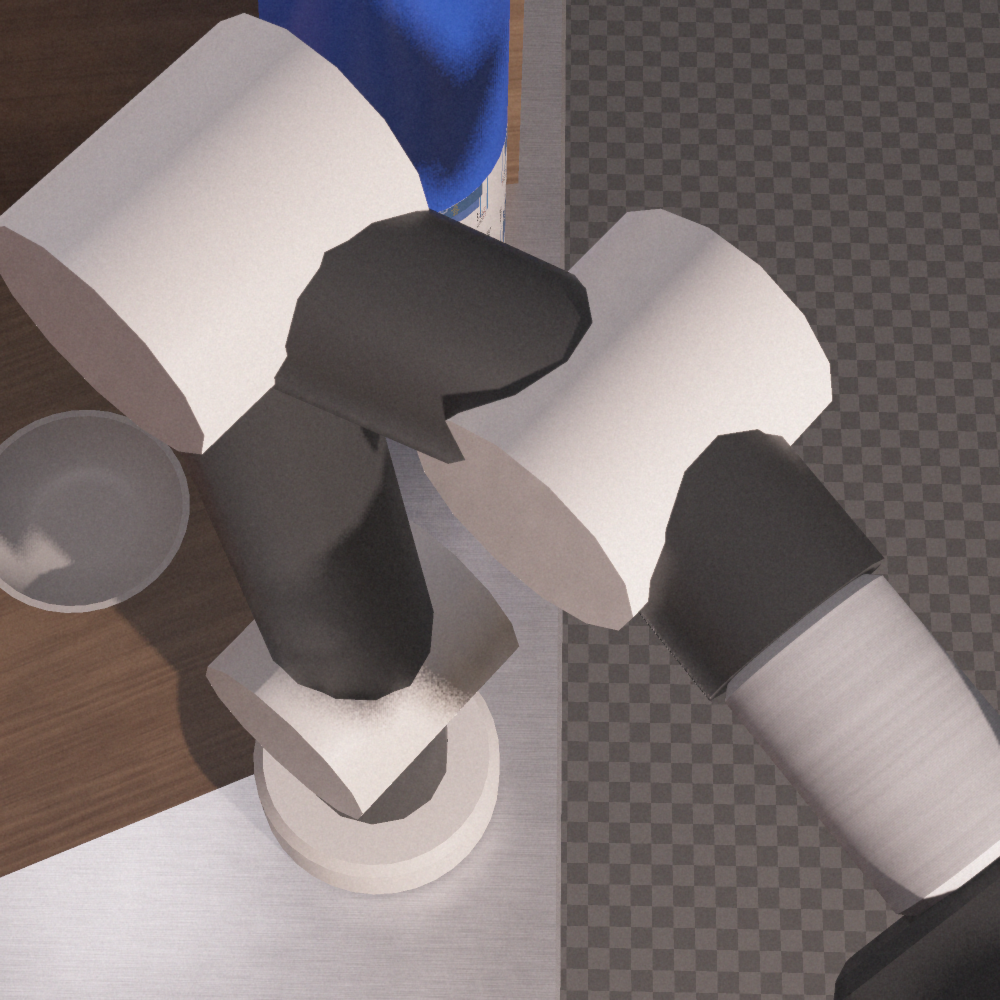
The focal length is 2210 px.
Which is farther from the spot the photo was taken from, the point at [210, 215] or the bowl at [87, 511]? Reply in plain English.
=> Of the pair the point at [210, 215] and the bowl at [87, 511], the one farther out is the bowl at [87, 511].
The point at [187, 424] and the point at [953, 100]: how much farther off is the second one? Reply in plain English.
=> With the point at [187, 424] set to zero depth, the point at [953, 100] sits at 1387 mm.
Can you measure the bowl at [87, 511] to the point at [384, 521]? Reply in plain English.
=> The estimated distance from the point at [384, 521] to the bowl at [87, 511] is 323 mm.
